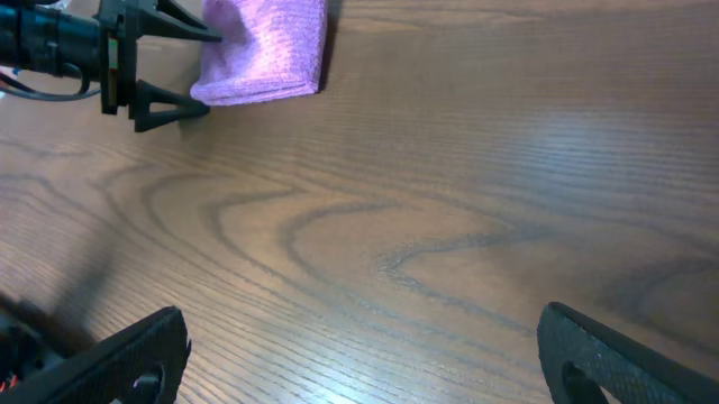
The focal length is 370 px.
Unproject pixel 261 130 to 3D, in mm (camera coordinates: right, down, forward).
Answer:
(-97, -71, 371)

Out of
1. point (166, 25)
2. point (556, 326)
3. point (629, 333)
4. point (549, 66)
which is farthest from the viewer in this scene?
point (166, 25)

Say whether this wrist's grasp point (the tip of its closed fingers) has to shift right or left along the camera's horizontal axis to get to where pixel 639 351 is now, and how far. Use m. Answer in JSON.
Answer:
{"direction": "right", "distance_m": 0.052}

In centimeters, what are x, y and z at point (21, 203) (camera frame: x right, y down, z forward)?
(-47.6, 0.5, 51.4)

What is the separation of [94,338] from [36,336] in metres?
0.071

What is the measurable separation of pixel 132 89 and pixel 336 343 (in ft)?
1.092

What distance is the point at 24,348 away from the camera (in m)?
0.353

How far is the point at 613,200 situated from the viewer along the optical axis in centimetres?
22.1

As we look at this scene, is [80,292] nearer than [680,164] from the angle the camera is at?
No

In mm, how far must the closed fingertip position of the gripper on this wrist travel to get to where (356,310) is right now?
168

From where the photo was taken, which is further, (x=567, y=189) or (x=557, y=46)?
(x=557, y=46)

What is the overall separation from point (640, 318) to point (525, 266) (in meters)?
0.062

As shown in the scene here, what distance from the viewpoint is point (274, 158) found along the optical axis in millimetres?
348

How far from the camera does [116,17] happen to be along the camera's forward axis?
0.304m

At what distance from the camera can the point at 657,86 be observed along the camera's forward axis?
23.6cm

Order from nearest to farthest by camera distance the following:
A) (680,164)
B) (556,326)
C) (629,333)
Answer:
(556,326) < (629,333) < (680,164)

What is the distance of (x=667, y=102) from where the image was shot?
9.05 inches

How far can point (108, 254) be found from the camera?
15.43 inches

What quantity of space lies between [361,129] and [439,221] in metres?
0.113

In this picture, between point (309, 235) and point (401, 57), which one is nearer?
point (309, 235)

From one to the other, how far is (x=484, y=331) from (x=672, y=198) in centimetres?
13.4

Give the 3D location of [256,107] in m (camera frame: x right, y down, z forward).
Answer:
(-0.106, -0.100, 0.389)

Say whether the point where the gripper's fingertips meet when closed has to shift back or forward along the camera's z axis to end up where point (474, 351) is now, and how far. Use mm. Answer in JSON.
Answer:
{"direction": "forward", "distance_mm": 124}

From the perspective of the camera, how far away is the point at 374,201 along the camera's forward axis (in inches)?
11.28

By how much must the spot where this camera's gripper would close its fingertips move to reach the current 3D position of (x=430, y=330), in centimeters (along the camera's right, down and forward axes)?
(4.8, 4.8, 13.8)

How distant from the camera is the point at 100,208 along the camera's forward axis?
17.02 inches

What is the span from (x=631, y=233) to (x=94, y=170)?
56.9 cm
